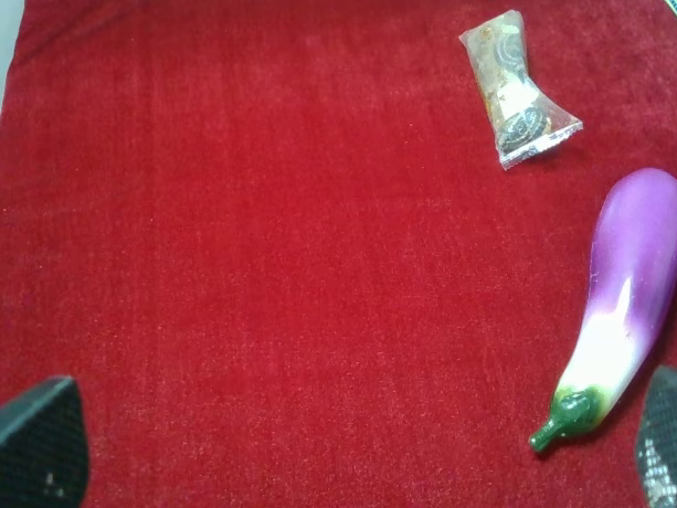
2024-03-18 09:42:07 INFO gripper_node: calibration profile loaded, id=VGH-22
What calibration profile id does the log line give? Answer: VGH-22
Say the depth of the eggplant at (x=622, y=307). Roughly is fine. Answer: 37 cm
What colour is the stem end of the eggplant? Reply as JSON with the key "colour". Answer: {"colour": "green"}
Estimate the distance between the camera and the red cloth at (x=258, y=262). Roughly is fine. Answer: 43 cm
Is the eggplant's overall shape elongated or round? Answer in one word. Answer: Elongated
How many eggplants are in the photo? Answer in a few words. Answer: Just one
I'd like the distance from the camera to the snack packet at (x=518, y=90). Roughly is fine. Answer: 46 cm
